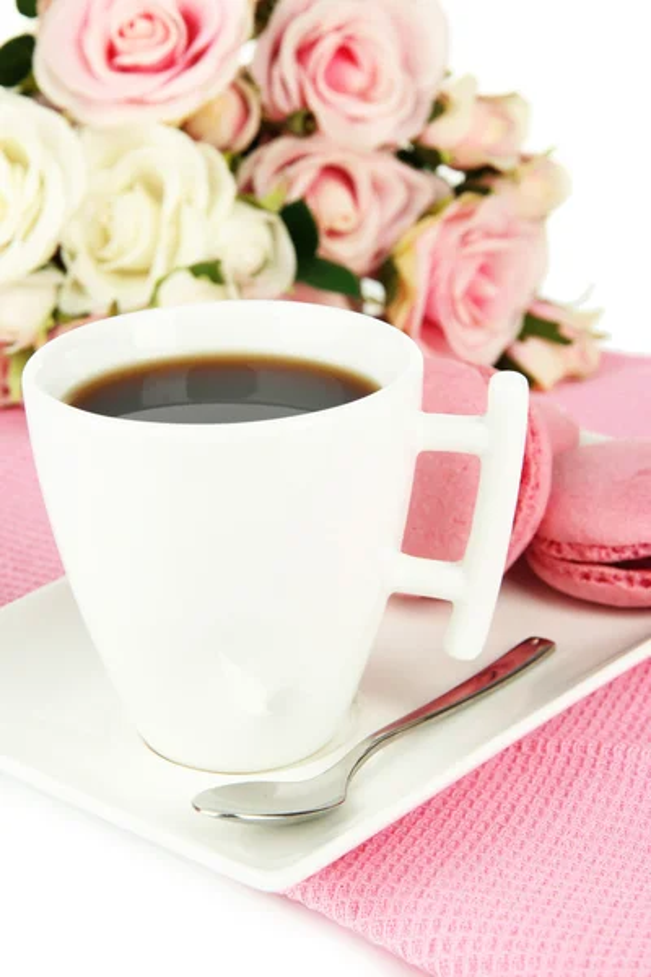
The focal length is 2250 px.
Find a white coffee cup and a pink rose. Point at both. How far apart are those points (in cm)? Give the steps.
White coffee cup: pixel (259, 526), depth ≈ 41.6 cm
Pink rose: pixel (344, 194), depth ≈ 67.0 cm
Difference across the image ≈ 9.6 cm
Depth difference = 67.0 − 41.6 = 25.4 cm
Total distance = √(difference across the image² + depth difference²) = √(9.6² + 25.4²) = 27.2 cm
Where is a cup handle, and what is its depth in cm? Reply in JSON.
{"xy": [485, 518], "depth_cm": 43.6}
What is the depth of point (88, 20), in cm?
62.1
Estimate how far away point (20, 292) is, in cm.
64.2
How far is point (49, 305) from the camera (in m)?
0.649
